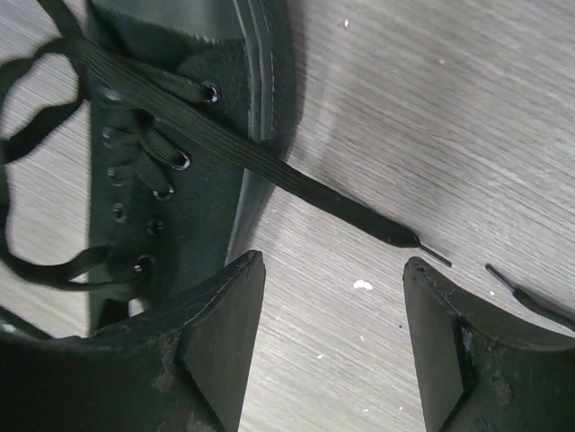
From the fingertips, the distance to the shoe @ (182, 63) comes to 9.4 centimeters.
